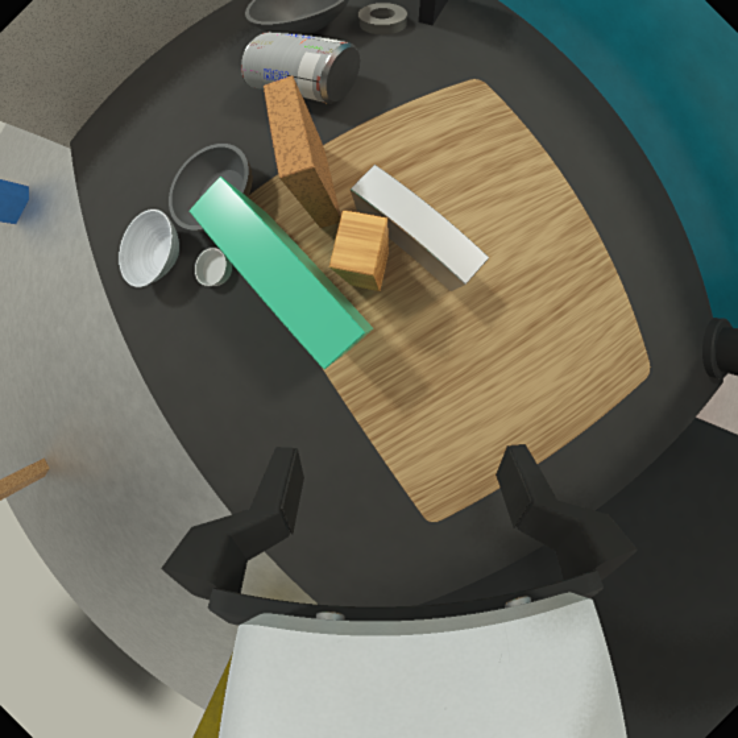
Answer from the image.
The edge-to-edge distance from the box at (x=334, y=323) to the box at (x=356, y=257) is 1.1 cm.
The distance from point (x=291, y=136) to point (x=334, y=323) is 12.8 cm.
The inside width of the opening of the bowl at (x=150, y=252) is 8.1 cm.
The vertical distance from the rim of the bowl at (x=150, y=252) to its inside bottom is 3.9 cm.
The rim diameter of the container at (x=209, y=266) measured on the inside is 3.7 cm.
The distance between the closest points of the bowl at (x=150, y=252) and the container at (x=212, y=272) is 2.6 cm.
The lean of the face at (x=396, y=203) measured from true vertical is 90°.
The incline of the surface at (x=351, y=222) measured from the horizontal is 0°.
